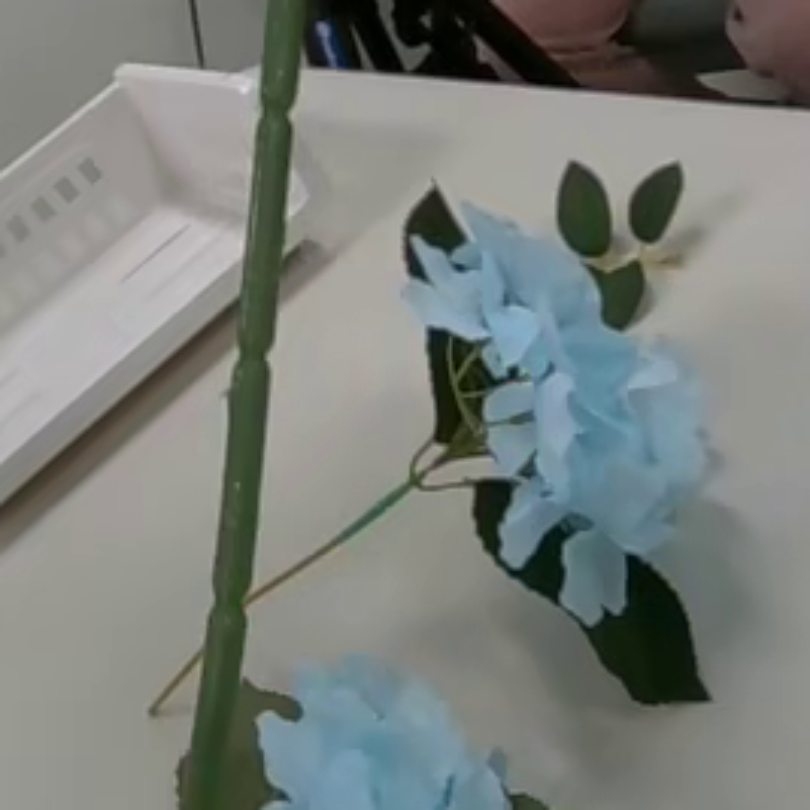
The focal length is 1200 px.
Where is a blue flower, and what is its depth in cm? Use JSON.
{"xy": [587, 429], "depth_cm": 39.9}
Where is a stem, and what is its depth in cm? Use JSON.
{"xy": [368, 517], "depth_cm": 56.6}
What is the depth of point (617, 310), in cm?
58.5
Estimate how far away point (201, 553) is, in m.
0.619
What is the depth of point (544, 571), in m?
0.405
